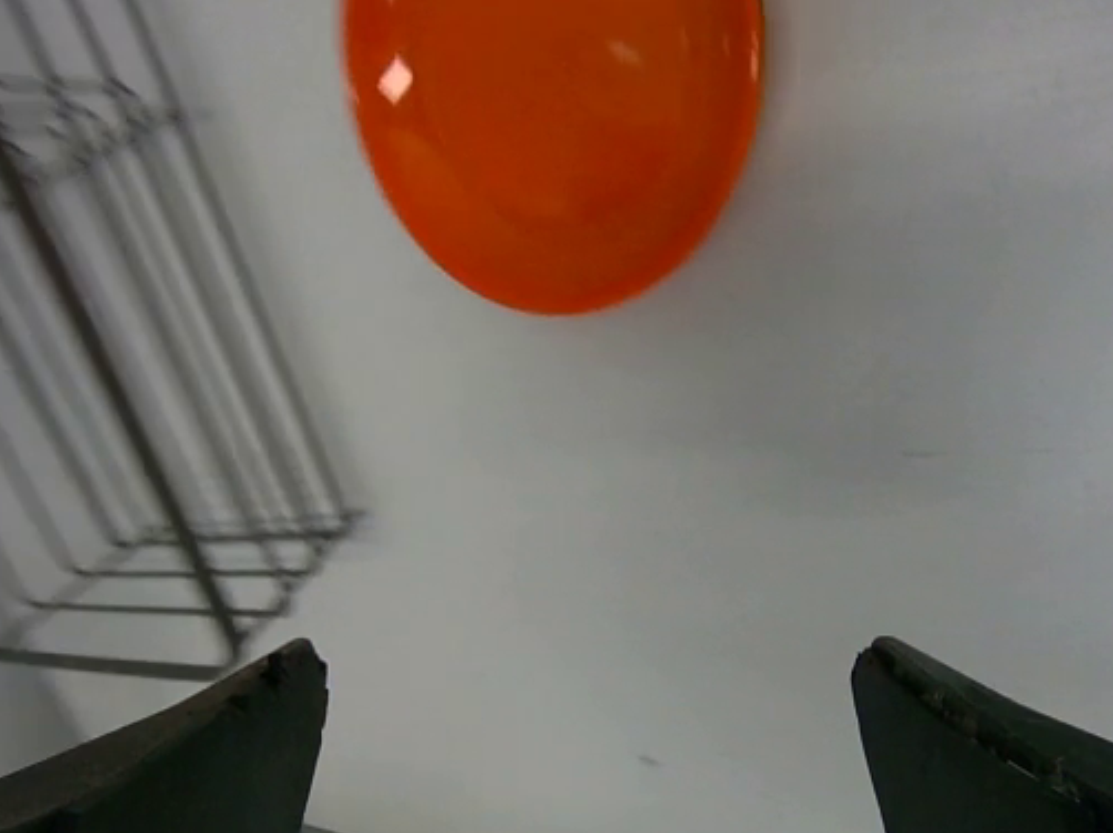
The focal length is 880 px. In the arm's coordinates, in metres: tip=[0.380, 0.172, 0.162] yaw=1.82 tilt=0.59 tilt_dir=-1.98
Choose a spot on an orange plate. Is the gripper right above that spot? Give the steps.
Orange plate: at (559, 125)
Where the gripper would land: (837, 361)
Gap right in the picture: about -0.096 m
Gap up in the picture: about 0.070 m
Picture right, in the arm's axes = (cos(yaw), sin(yaw)) = (cos(1.82), sin(1.82)) = (-0.247, 0.969)
Picture up, in the arm's axes = (-sin(yaw), cos(yaw)) = (-0.969, -0.247)
Move = gap right * picture right + gap up * picture up = -0.096 * (-0.247, 0.969) + 0.070 * (-0.969, -0.247) = (-0.044, -0.110) m
Goal = tip + move = (0.380, 0.172) + (-0.044, -0.110) = (0.336, 0.062) m
Distance to move = sqrt((-0.044)^2 + (-0.110)^2) = 0.118 m
Lined up (within 0.02 m)? 0.118 >= 0.02, so no
